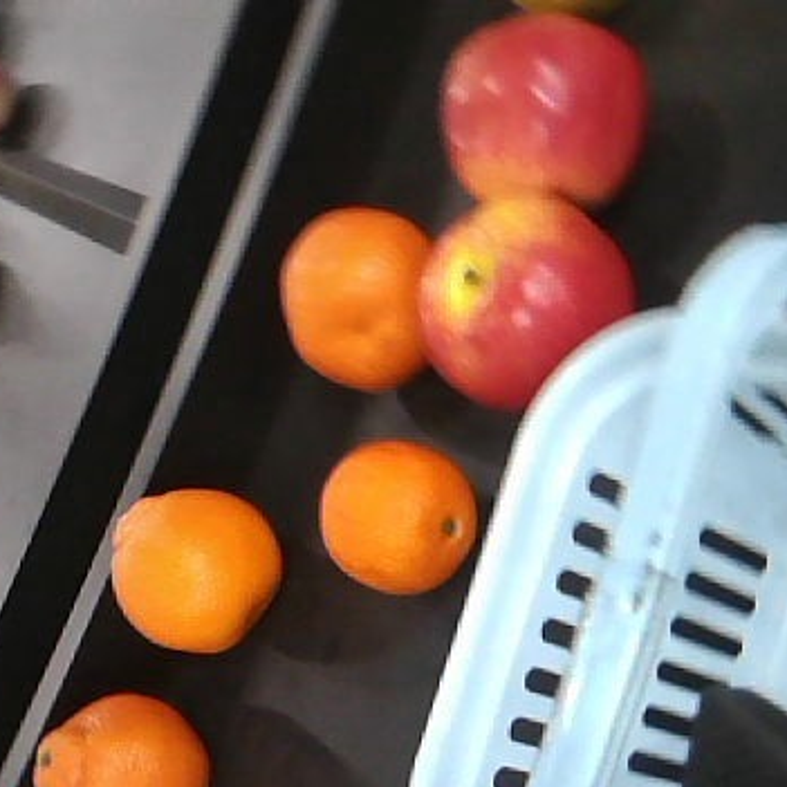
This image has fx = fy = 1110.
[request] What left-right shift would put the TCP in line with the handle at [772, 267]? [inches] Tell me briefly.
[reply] Roughly 3.2 in right for the handle at [772, 267].
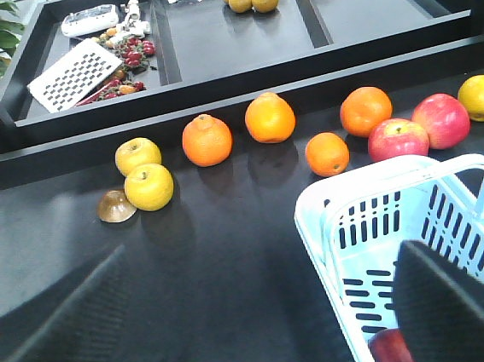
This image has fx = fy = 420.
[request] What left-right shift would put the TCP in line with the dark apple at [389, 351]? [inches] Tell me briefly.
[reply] Roughly 5.4 in right for the dark apple at [389, 351].
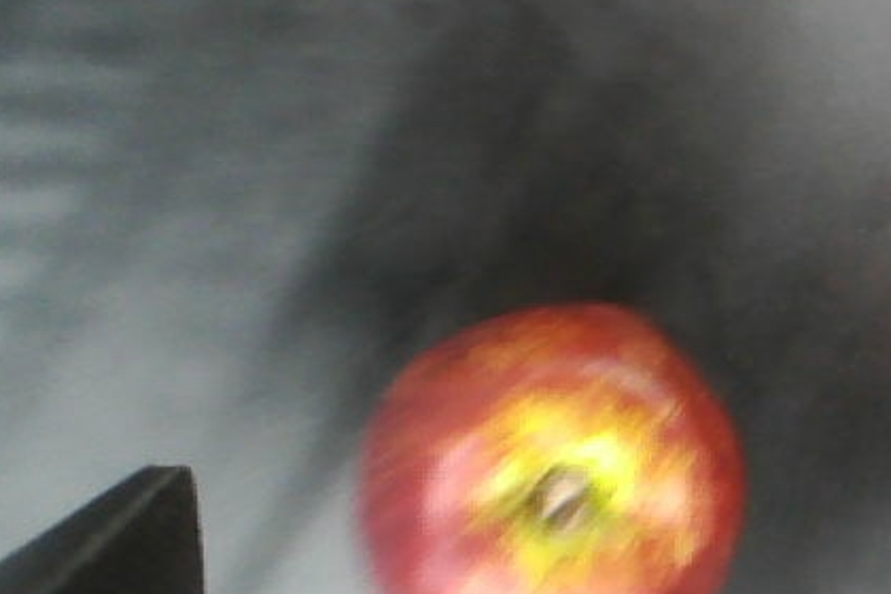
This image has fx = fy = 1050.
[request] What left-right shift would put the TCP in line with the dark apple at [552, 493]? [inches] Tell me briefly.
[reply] Roughly 0.2 in left for the dark apple at [552, 493].
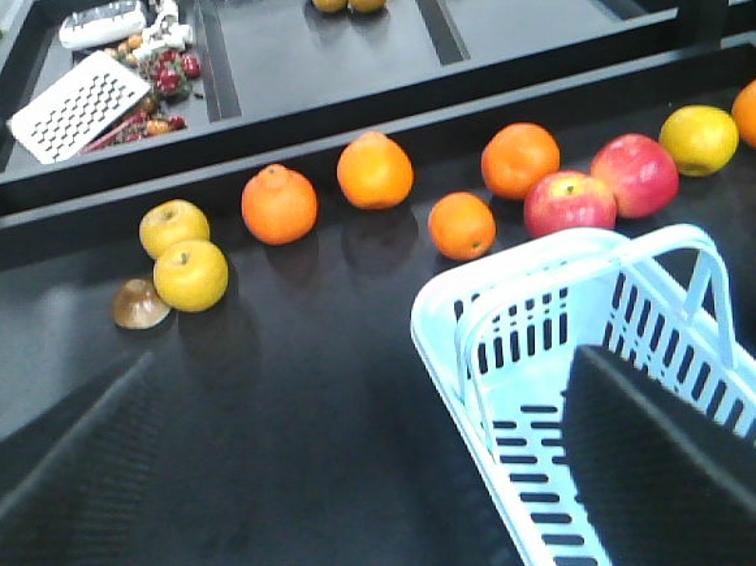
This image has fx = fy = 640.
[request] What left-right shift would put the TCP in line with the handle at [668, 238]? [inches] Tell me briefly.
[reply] Roughly 7.3 in right for the handle at [668, 238].
